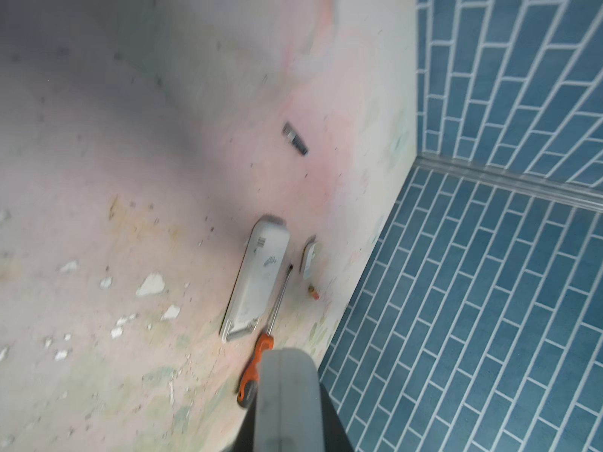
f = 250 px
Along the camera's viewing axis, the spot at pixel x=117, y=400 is 18.8 centimetres out.
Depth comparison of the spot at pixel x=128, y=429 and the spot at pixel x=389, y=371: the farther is the spot at pixel x=389, y=371.
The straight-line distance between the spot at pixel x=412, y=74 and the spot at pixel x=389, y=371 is 67.6 centimetres.
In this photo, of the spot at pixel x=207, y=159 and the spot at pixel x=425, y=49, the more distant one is the spot at pixel x=425, y=49.
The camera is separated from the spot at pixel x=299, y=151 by 28.1 centimetres.
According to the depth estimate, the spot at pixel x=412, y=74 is 50.4 centimetres from the camera.
